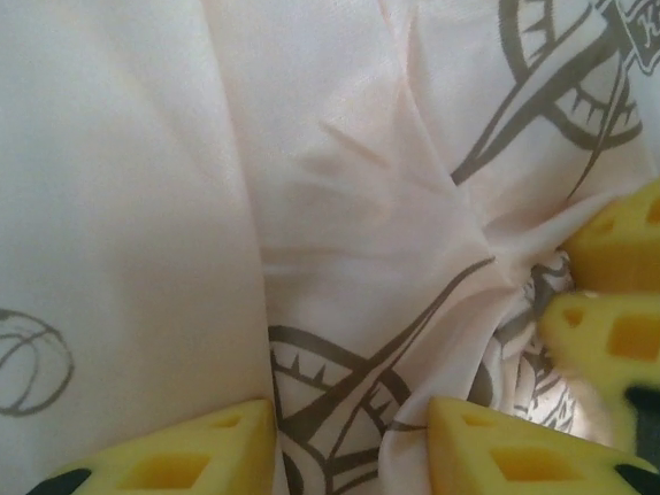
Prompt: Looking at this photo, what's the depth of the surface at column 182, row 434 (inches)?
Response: 2.9 inches.

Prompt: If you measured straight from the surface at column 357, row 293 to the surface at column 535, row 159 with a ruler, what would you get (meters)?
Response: Estimated: 0.048 meters.

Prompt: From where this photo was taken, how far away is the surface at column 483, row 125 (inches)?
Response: I'd say 3.5 inches.

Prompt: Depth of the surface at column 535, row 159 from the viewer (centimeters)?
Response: I'd estimate 9.4 centimeters.

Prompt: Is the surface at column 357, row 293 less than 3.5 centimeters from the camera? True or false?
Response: False

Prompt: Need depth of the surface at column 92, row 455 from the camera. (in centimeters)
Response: 7.2 centimeters, roughly.

